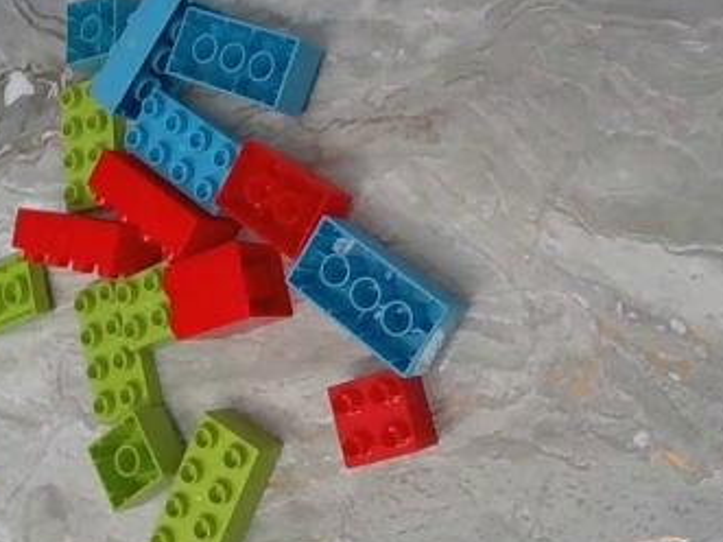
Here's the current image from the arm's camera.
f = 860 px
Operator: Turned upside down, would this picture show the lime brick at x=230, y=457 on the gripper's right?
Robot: Yes
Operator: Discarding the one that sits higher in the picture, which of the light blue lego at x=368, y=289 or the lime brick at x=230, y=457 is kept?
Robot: The lime brick
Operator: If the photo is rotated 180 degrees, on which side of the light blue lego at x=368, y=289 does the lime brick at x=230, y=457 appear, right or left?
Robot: Right
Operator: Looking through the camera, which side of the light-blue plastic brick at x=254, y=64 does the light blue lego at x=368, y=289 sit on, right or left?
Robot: Right
